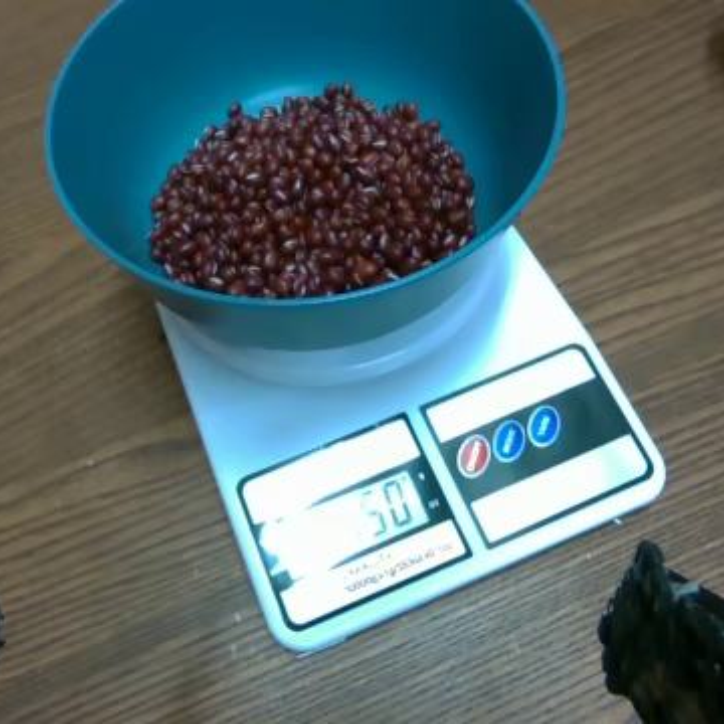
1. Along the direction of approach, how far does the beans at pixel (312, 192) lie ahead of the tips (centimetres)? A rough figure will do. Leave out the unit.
18
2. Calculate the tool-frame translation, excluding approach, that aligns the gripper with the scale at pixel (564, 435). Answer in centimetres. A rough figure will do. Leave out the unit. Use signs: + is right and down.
[9, 6]
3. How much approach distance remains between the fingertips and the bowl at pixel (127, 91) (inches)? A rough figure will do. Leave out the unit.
8
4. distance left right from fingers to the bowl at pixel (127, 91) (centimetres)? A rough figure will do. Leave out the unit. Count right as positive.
-7
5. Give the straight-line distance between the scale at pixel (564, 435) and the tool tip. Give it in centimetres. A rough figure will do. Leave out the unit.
17
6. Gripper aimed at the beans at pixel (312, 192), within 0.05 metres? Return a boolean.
true
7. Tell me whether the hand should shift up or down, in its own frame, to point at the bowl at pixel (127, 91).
up
